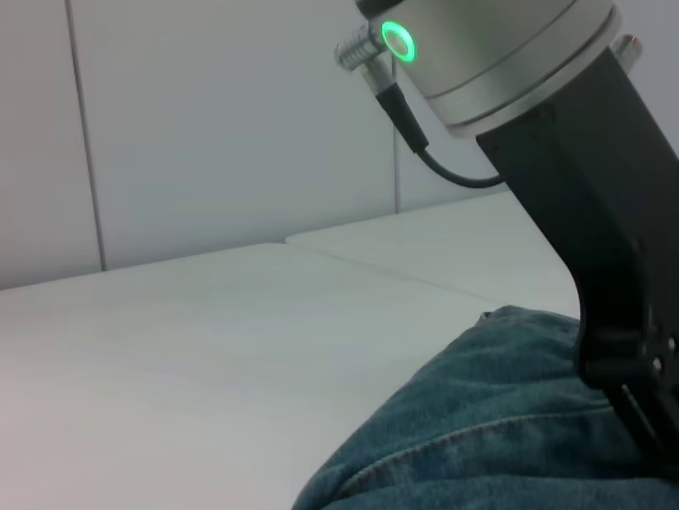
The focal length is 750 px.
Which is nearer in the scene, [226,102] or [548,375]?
[548,375]

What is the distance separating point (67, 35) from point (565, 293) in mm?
512

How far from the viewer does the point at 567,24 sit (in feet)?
0.785

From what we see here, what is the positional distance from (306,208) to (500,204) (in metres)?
0.302

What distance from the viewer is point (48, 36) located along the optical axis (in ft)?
2.297

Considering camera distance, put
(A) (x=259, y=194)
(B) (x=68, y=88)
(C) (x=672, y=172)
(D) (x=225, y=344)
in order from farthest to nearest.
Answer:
(A) (x=259, y=194) > (B) (x=68, y=88) > (D) (x=225, y=344) > (C) (x=672, y=172)

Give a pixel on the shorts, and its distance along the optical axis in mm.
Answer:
(479, 456), 290 mm

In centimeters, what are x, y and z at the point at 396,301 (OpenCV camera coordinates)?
(4.8, 3.9, 62.5)

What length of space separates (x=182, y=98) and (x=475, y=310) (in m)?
0.396

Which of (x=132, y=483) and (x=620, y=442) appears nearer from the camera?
(x=620, y=442)

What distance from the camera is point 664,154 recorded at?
0.263 m

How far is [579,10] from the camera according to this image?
0.240 metres

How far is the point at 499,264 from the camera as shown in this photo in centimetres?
73.0

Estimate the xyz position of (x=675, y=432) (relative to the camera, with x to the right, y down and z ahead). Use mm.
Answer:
(122, 64, 274)

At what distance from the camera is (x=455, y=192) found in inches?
41.66

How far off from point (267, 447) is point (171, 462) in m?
0.048

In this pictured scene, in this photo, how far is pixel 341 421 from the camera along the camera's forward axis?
16.24 inches

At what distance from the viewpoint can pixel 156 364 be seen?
0.508 meters
